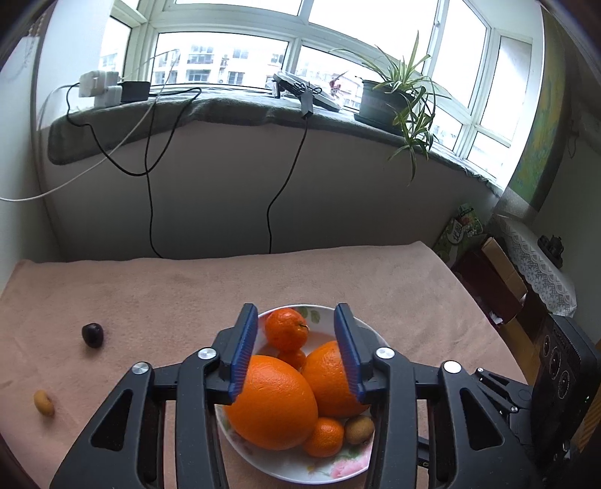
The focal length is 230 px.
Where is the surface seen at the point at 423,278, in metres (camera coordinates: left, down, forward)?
(-0.231, 0.051, 0.374)

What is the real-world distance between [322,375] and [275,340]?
5.1 centimetres

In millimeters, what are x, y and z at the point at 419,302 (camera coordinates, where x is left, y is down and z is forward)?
(-195, 83, 322)

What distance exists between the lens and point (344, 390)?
149 millimetres

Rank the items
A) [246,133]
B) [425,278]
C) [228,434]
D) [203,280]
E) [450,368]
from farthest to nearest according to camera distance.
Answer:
[425,278], [246,133], [203,280], [228,434], [450,368]

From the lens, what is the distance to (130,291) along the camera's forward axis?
224 millimetres

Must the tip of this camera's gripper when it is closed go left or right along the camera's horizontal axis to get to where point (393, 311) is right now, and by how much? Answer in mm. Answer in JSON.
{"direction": "right", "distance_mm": 138}

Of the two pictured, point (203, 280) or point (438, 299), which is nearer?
point (203, 280)

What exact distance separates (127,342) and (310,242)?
427 millimetres

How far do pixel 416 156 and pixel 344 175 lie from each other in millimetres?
217

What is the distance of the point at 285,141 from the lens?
0.367m

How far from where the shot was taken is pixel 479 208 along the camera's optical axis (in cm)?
75.7

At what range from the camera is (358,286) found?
1.066 feet

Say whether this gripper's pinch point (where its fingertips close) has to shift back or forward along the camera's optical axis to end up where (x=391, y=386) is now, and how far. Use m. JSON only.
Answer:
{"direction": "back", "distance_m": 0.071}

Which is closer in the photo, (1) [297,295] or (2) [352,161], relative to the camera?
(1) [297,295]

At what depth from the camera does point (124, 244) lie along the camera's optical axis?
1.205 feet

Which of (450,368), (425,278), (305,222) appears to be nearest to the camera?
(450,368)

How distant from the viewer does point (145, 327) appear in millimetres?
200

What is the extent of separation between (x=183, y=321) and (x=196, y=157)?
25.4cm

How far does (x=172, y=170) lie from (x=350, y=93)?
1046 mm

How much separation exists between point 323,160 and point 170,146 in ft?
0.903

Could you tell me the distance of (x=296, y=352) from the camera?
7.64 inches

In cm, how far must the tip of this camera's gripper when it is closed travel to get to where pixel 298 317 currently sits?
7.0

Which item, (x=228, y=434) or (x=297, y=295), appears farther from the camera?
(x=297, y=295)

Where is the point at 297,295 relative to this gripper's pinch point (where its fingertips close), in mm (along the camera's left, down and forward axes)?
(-2, 22, 158)

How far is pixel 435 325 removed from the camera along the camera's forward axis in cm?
28.9

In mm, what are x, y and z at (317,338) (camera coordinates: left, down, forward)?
(-22, 92, 230)
